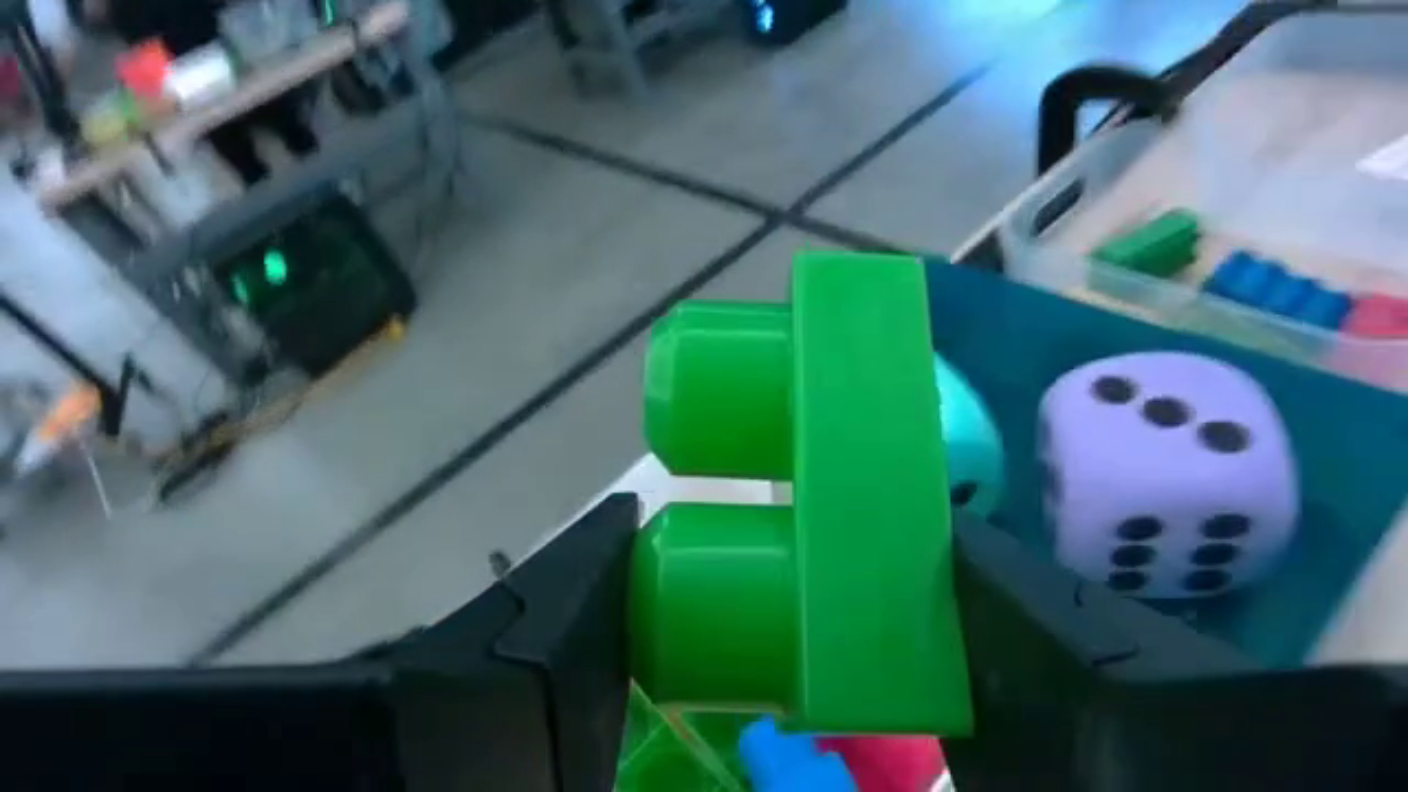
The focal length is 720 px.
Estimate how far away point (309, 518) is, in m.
2.000
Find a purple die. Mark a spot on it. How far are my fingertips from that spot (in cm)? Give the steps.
Where the fingertips would meet: at (774, 527), depth ≈ 11.0 cm
Purple die: at (1171, 504), depth ≈ 26.1 cm
Ahead = object depth - fingertip depth = 26.1 - 11.0 = 15.1 cm
Right of the fingertips ≈ 16.1 cm
Down from the fingertips ≈ 1.9 cm
Straight-line distance = √(ahead² + right² + down²) = √(15.1² + 16.1² + 1.9²) = 22.2 cm
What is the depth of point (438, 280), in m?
2.777
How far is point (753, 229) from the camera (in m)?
2.329
